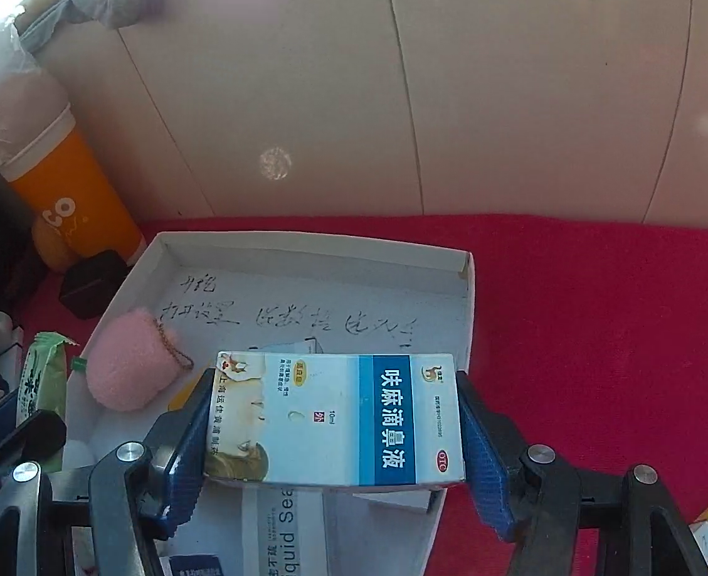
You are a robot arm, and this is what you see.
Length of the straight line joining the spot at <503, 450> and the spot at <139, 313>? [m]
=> 0.247 m
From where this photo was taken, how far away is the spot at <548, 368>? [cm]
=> 20.9 cm
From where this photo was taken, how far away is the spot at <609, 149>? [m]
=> 0.220 m
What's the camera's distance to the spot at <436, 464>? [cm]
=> 8.7 cm
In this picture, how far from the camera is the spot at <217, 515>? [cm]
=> 18.9 cm
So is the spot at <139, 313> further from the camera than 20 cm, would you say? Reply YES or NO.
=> YES
